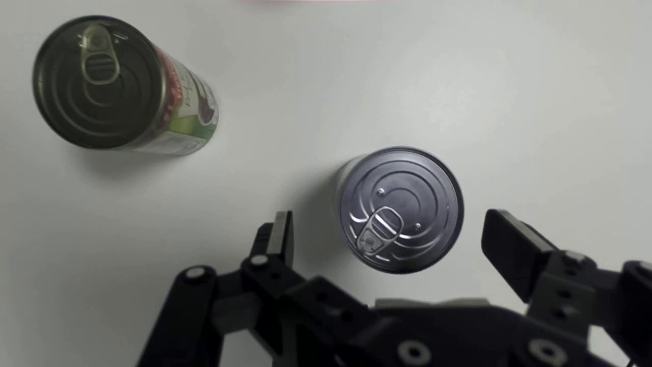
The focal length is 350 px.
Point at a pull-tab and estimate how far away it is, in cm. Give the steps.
Position in the image: (100, 67)
Opposite edges: (95, 24), (102, 84)
Apparent size = √((102 - 95)² + (84 - 24)²) = 60 px
Actual size ≈ 3.3 cm
Depth = focal length · actual size / apparent size = 350 · 3.3 / 60 = 19.2 cm
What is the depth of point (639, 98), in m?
0.303
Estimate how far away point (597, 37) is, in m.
0.300
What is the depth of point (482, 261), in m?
0.311
